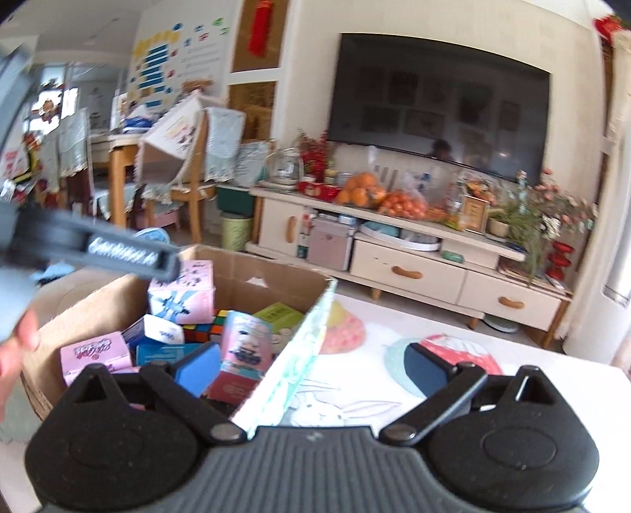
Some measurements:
1. Judging by depth only, is the point at (345, 214) nearer to the viewer than the point at (180, 84)?
Yes.
2. Tell me the distance from the camera to the point at (419, 130). (Unit: meters) Reply in plain English.
From the viewpoint of this photo, the point at (419, 130) is 1.22 m away.
3. Looking at this photo, is the point at (536, 306) or the point at (294, 109) farther from where the picture was taken? Reply in plain English.
Between the point at (536, 306) and the point at (294, 109), the more distant from the lens is the point at (294, 109).
